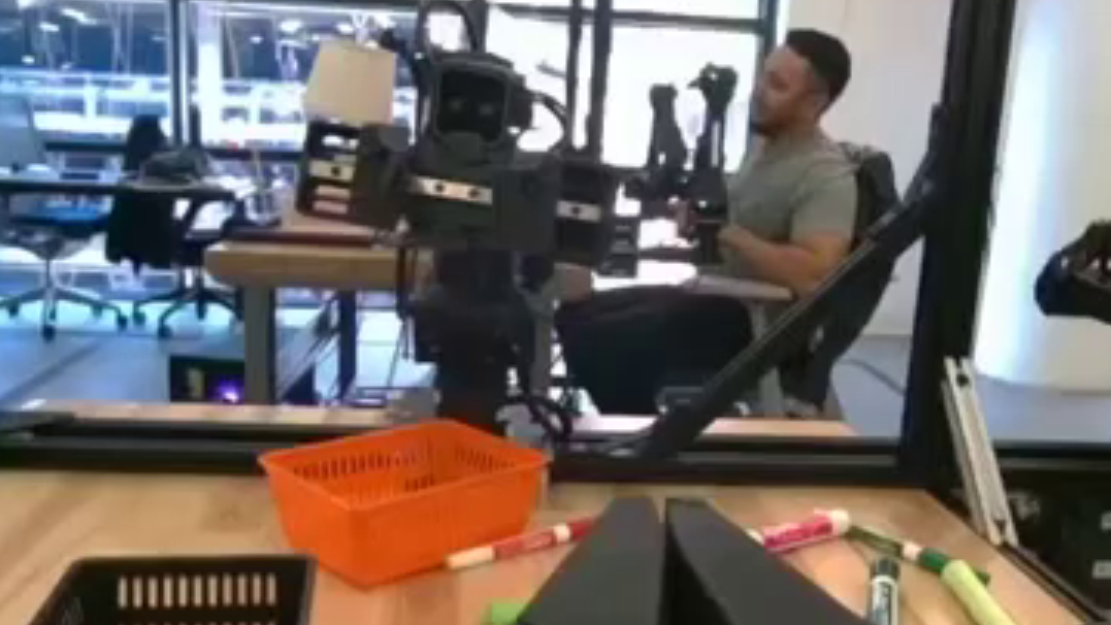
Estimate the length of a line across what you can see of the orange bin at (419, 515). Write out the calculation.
Real size ≈ 16.3 cm
Opposite edges: (283, 525), (544, 475)
Size in pixels = √((544 − 283)² + (525 − 475)²) = 266 px
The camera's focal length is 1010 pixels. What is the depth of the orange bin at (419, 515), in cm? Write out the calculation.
Depth = focal length × real size ÷ size in pixels = 1010 × 16.3 ÷ 266 = 61.9 cm
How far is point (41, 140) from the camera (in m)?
4.318
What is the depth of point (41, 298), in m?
4.409
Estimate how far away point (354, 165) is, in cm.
57.3
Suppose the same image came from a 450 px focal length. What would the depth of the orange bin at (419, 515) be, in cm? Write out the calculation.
Depth = focal length × real size ÷ size in pixels = 450 × 16.3 ÷ 266 = 27.6 cm
